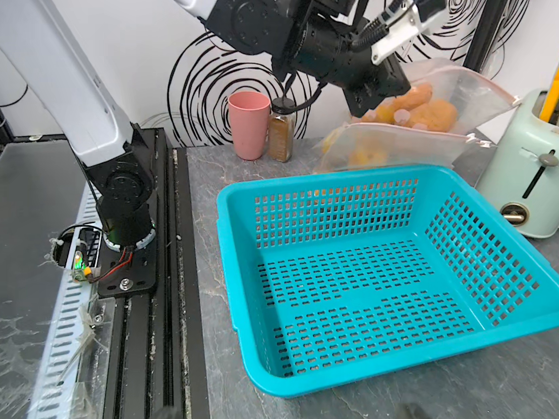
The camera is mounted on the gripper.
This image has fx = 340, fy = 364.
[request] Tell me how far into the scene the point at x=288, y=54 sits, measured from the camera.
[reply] 14.4 inches.
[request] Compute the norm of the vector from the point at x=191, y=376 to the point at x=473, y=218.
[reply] 16.0 inches.
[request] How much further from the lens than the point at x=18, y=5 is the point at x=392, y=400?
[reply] 2.0 inches.
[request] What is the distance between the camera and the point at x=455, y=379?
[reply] 14.8 inches.
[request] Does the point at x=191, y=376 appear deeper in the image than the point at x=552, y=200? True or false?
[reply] False.
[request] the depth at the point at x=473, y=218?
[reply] 17.9 inches.
